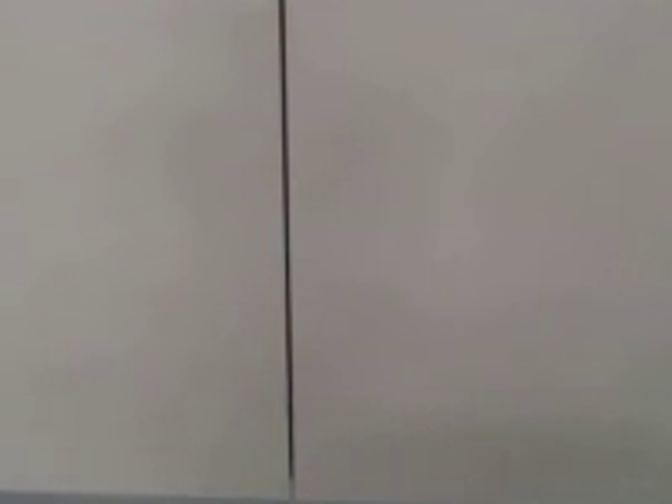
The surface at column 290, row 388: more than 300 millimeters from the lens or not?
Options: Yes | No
Yes

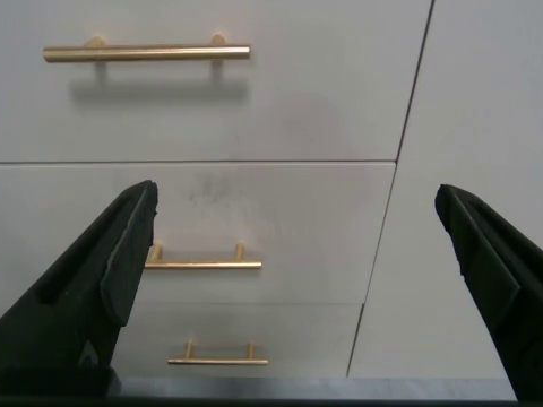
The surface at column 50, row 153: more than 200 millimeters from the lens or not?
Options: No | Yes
Yes

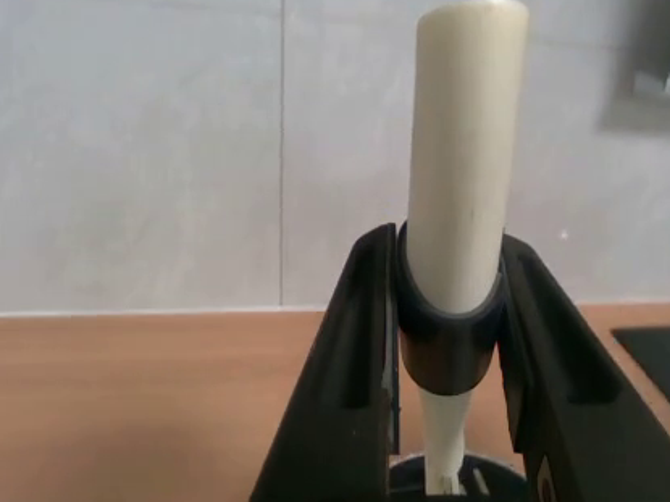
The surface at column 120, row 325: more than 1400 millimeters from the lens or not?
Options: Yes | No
No

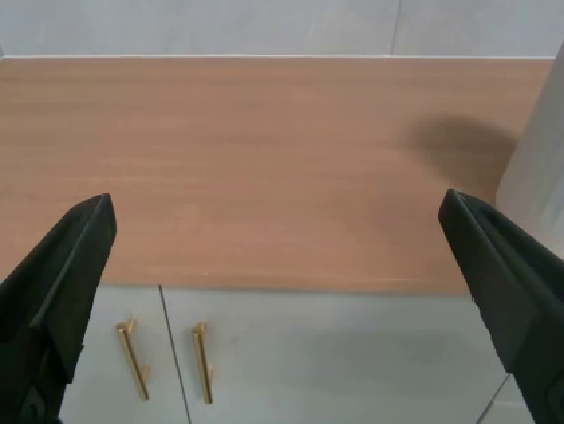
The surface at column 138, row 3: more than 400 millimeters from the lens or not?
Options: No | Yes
Yes

